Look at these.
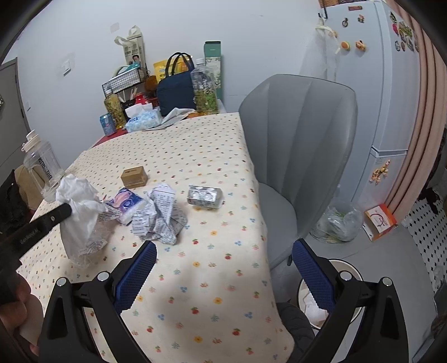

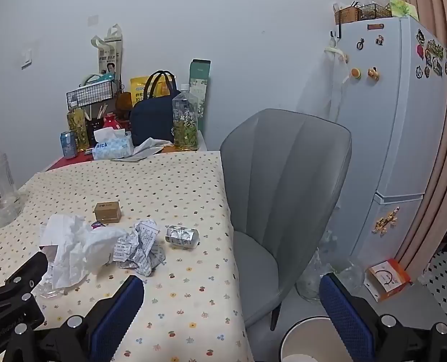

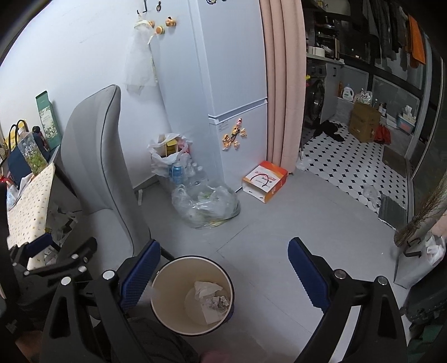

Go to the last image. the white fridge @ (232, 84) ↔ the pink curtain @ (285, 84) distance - 33.6 cm.
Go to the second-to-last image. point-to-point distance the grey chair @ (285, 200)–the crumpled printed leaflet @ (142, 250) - 49.5 cm.
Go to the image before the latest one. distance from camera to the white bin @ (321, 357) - 50.5 cm.
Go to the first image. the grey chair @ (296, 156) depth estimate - 54.8 cm.
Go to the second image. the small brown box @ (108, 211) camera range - 36.2 cm.
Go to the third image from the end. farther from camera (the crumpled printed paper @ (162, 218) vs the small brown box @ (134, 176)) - The small brown box.
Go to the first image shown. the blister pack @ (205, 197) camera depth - 22.5 cm.
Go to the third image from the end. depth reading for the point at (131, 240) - 21.5 cm.
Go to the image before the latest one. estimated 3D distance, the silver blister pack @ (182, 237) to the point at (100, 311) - 23.8 cm.
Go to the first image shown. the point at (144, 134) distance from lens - 54.4 cm.
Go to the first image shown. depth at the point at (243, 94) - 93.2 cm.
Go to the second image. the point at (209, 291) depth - 24.8 cm.
